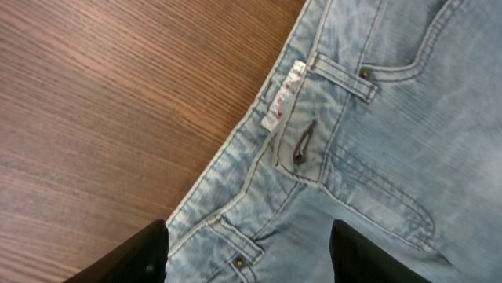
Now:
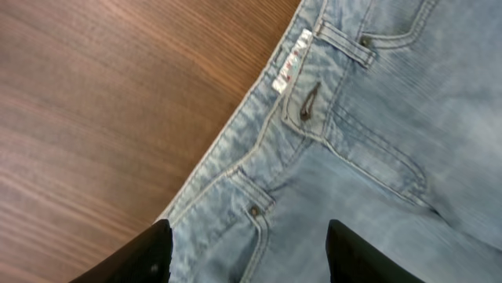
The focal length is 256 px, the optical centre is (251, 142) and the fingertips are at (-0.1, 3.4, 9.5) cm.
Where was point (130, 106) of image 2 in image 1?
[104, 163]
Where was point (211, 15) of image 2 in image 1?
[191, 57]
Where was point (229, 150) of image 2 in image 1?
[211, 194]
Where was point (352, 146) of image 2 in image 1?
[352, 189]
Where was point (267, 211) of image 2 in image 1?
[255, 262]
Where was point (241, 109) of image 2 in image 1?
[225, 149]
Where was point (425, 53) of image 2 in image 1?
[433, 84]
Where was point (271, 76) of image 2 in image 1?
[260, 113]
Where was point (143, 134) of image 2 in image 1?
[120, 192]
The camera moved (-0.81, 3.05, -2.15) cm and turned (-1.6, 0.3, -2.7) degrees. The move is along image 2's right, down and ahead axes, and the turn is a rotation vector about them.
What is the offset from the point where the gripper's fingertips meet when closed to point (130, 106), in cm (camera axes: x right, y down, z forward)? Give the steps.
In image 1: (104, 163)
Lens distortion: small
With the camera's turn undone = (104, 163) rotated by (1.6, -0.3, 2.7) degrees = (102, 149)
Parallax in y = 149 - 106 = 43 px
Pixels from centre = 149 - 142 = 7 px
Depth = (focal length × move down - pixels from centre × move ahead) / parallax = (256 × 3.05 - 7 × (-2.15)) / 43 = (780.8 - (-15.05)) / 43 = 795.85 / 43 = 18.5 cm
Right of the camera = (x - centre x) × depth / focal length = (130 - 251) × 18.5 / 256 = -8.7 cm
Down from the camera = (y - centre y) × depth / focal length = (106 - 142) × 18.5 / 256 = -2.6 cm
From the fingertips = (right, down, depth) - fingertips = (-8.7, -2.6, 18.5) - (-0.1, 3.4, 9.5) = (-8.6, -6.0, 9.0) cm
Is that point where the fingertips would close? no
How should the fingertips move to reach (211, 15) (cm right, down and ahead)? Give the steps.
In image 1: (191, 57)
Lens distortion: small
With the camera's turn undone = (191, 57) rotated by (1.6, -0.3, 2.7) degrees = (193, 46)
Parallax in y = 46 - 15 = 31 px
Pixels from centre = 46 - 142 = -96 px
Depth = (focal length × move down - pixels from centre × move ahead) / parallax = (256 × 3.05 - (-96) × (-2.15)) / 31 = (780.8 - 206.4) / 31 = 574.4 / 31 = 18.5 cm
Right of the camera = (x - centre x) × depth / focal length = (211 - 251) × 18.5 / 256 = -2.9 cm
Down from the camera = (y - centre y) × depth / focal length = (15 - 142) × 18.5 / 256 = -9.2 cm
From the fingertips = (right, down, depth) - fingertips = (-2.9, -9.2, 18.5) - (-0.1, 3.4, 9.5) = (-2.8, -12.6, 9.0) cm
Is that point where the fingertips would close? no
